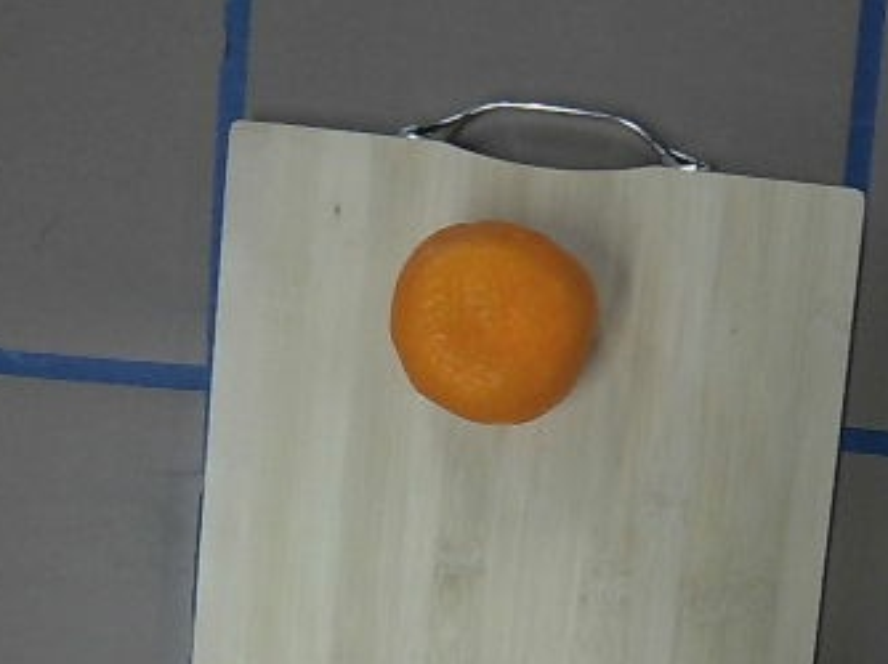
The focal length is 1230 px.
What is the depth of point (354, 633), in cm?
49.0
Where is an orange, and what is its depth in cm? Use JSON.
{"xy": [493, 314], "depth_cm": 40.8}
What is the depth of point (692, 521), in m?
0.48
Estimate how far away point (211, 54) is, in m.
0.48
